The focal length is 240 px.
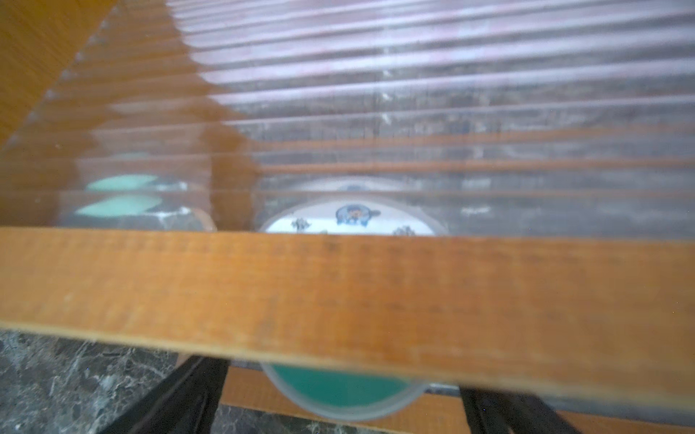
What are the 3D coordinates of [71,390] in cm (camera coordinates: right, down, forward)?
(-21.8, 13.3, 19.6)

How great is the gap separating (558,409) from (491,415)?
111 millimetres

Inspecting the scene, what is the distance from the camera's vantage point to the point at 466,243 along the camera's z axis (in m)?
0.036

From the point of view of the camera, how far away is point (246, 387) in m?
0.156

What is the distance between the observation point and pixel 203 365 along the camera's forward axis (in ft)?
0.254

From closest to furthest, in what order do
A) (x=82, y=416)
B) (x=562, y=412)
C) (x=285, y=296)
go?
(x=285, y=296) < (x=562, y=412) < (x=82, y=416)

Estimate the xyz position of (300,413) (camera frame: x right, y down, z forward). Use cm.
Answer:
(-2.3, 11.0, 14.4)

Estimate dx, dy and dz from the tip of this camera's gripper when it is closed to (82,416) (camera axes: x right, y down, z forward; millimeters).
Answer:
(-199, 95, 92)

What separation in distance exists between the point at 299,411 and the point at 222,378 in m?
0.079

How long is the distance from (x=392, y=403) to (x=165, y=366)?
0.201 metres

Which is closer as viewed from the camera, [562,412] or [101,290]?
[101,290]

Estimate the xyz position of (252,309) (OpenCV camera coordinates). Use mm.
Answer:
(-13, 13, 37)

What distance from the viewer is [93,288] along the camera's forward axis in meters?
0.043

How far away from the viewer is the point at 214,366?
84 mm

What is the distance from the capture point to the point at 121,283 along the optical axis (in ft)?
0.140

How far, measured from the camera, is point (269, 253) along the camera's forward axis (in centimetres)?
4.0

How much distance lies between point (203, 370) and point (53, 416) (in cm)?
23.7

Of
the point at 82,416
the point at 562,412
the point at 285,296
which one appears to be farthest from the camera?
the point at 82,416

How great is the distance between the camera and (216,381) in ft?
0.280

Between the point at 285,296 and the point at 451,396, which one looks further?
the point at 451,396

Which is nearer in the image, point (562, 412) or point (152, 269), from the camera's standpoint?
point (152, 269)

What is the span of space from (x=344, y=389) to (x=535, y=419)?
5.2 cm

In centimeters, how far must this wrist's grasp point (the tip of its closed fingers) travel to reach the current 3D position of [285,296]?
7.0

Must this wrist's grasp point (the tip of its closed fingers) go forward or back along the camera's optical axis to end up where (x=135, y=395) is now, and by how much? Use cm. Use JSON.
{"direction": "forward", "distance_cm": 9.2}

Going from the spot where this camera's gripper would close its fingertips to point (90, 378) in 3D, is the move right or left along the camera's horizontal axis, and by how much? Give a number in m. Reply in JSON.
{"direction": "left", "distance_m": 0.203}

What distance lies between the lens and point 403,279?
0.117 ft

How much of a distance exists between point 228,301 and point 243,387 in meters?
0.155
